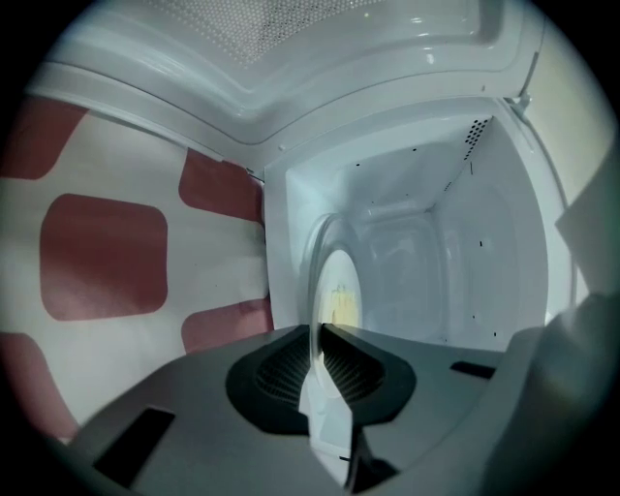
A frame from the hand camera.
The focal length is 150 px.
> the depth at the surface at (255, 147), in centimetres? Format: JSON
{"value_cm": 10}
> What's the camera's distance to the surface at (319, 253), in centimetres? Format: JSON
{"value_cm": 15}
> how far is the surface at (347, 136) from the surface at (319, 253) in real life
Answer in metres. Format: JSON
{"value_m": 0.10}
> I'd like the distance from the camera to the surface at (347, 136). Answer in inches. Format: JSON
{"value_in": 3}
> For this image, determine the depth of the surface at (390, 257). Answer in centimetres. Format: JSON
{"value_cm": 30}
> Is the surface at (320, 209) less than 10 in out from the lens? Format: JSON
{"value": true}
